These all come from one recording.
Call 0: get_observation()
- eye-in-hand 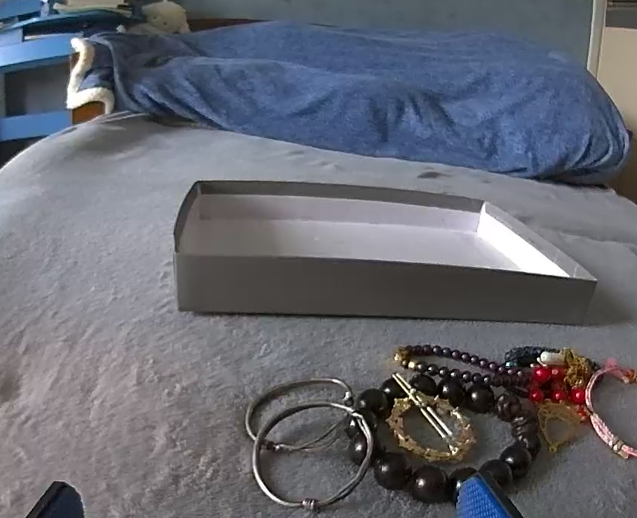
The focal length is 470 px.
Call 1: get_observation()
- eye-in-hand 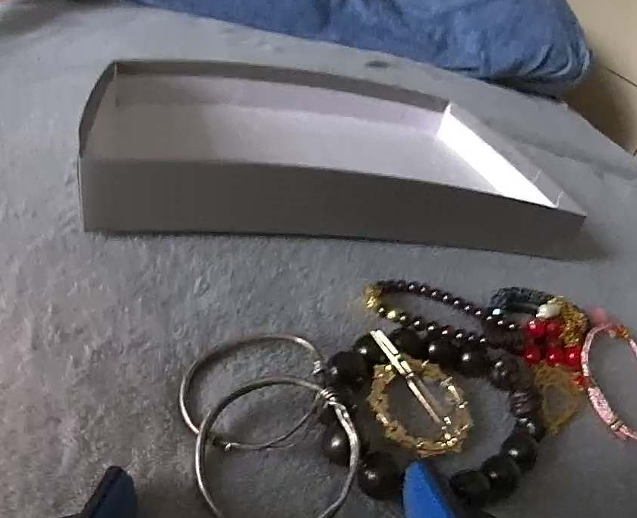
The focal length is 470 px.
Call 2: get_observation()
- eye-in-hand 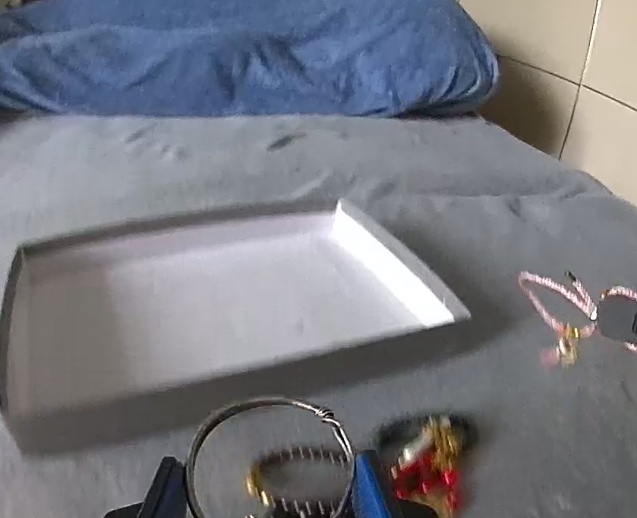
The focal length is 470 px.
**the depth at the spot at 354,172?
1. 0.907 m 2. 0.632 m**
2

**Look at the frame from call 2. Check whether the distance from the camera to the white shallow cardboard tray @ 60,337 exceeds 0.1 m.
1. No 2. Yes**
2

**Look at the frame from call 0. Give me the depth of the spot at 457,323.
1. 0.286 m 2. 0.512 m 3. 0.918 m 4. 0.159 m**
1

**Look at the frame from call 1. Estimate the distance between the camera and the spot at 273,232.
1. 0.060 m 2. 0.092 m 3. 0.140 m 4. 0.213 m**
4

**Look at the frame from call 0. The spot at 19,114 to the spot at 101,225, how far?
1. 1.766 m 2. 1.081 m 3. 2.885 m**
1

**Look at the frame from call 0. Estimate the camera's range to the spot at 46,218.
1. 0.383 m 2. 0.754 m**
1

